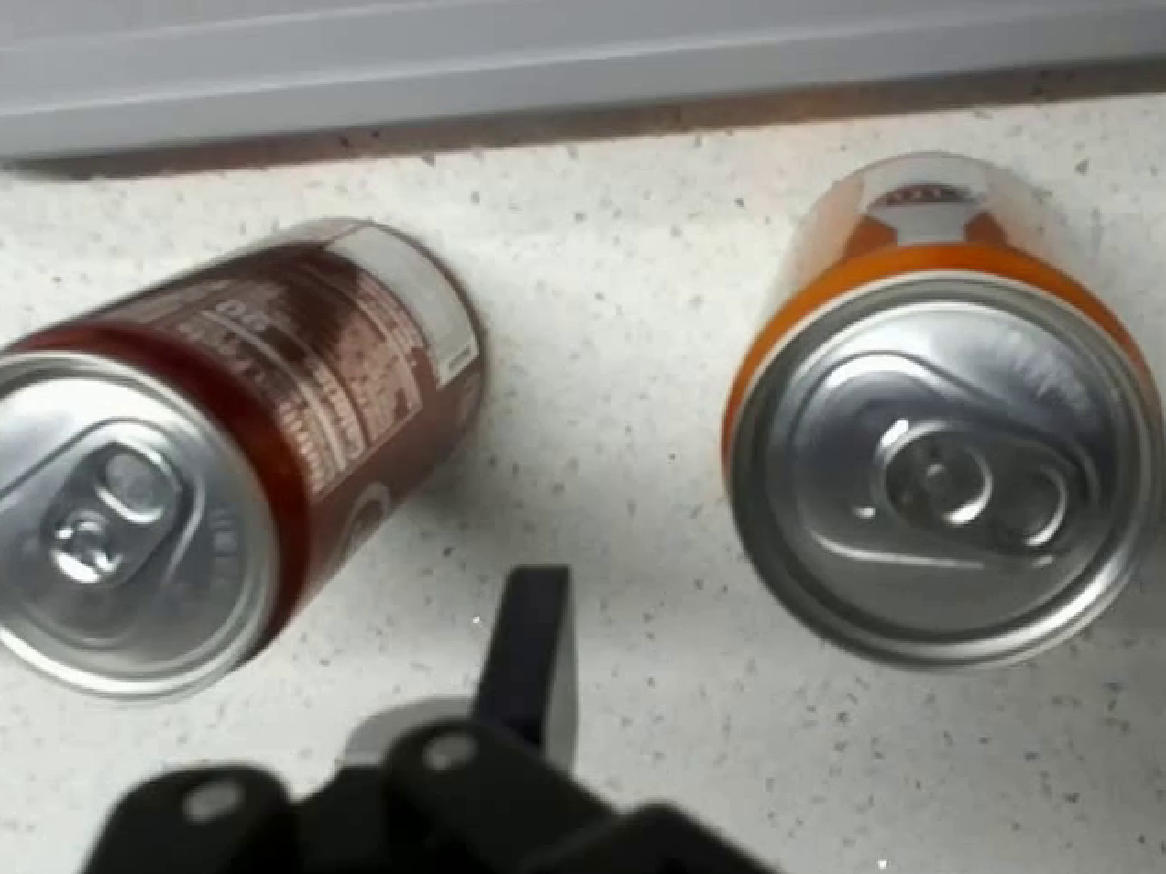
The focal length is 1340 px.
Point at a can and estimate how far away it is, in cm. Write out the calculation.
Location: (169, 455)
Edge pixels: (141, 291), (278, 633)
Size in the image = √((278 - 141)² + (633 - 291)²) = 368 px
Physical size ≈ 5.4 cm
Distance from the camera = focal length · physical size / size in the image = 1340 · 5.4 / 368 = 19.7 cm
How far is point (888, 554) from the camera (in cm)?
16.9
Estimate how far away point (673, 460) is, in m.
0.282
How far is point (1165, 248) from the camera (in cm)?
25.3
